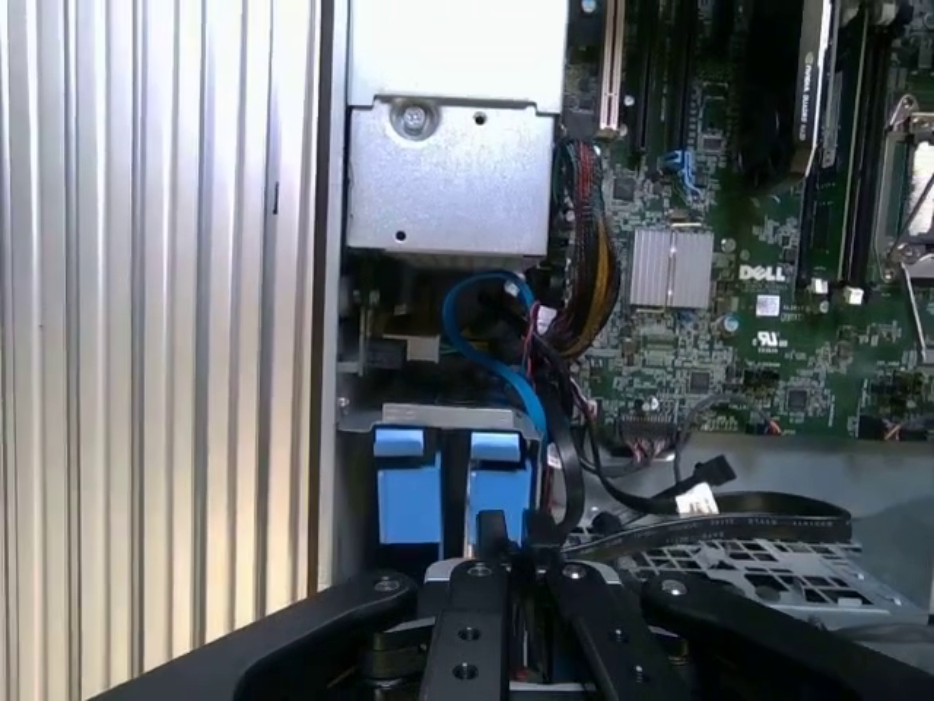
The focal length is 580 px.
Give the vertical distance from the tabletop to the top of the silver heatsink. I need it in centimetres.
about 4.2 centimetres
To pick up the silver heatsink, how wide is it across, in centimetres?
about 4.3 centimetres
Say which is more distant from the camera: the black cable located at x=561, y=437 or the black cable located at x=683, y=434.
the black cable located at x=683, y=434
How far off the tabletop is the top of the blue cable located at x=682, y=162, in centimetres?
about 4.7 centimetres
